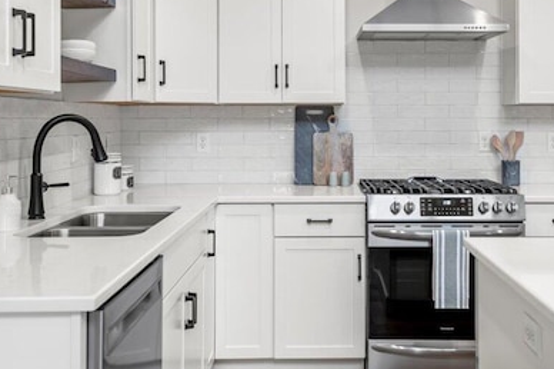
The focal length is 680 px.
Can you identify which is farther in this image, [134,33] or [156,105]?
[156,105]

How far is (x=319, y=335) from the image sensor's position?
3.41m

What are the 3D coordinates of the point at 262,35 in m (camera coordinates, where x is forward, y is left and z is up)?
(3.59, 0.08, 0.80)

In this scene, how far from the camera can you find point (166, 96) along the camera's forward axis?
3.45 metres

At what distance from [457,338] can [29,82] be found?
2.32 meters

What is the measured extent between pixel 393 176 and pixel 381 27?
0.94 m

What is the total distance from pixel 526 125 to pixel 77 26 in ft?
8.28

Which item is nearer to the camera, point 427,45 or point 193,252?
point 193,252

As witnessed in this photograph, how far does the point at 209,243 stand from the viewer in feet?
10.6

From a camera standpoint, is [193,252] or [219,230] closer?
[193,252]

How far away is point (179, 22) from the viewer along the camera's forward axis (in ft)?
11.3

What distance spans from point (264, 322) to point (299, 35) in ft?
4.91

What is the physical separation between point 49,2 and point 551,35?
8.63ft

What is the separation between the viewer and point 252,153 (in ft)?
13.1

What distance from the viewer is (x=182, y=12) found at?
3461 millimetres

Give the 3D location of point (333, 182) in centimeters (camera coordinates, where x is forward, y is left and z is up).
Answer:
(379, -32, 1)

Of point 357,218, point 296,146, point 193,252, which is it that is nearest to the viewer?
point 193,252

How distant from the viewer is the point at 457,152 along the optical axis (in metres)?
3.92

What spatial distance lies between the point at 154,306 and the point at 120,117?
213cm

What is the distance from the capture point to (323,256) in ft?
11.1

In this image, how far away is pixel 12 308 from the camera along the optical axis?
4.82 feet

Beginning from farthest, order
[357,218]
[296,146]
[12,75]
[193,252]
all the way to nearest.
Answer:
1. [296,146]
2. [357,218]
3. [193,252]
4. [12,75]

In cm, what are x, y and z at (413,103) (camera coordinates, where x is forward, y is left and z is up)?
(391, -80, 47)
